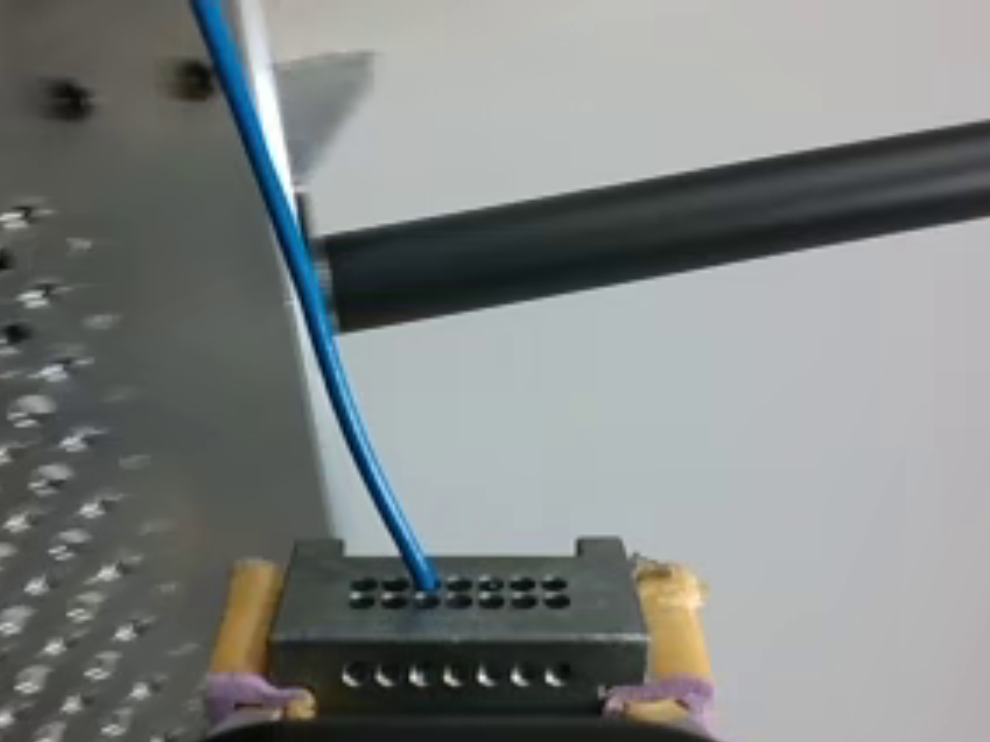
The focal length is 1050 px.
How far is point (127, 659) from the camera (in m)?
0.311
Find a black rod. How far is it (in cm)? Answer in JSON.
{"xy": [421, 271], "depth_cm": 31.3}
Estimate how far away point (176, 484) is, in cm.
29.4
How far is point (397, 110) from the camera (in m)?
0.319
